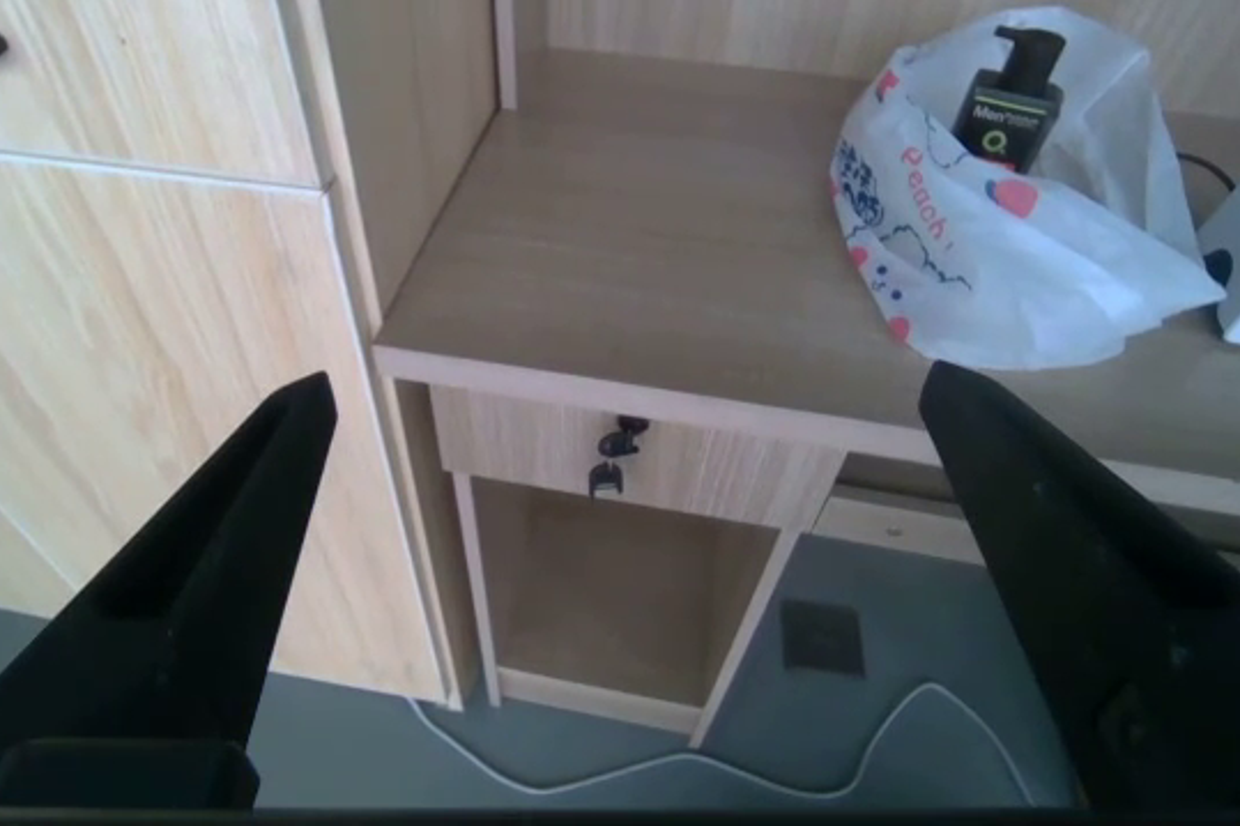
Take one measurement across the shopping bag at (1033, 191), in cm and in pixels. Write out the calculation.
Actual size ≈ 24.1 cm
Edge pixels: (847, 250), (1174, 147)
Size in pixels = √((1174 − 847)² + (250 − 147)²) = 343 px
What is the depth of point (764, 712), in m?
0.98
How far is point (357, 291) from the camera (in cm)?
45.6
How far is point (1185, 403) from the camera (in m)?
0.46
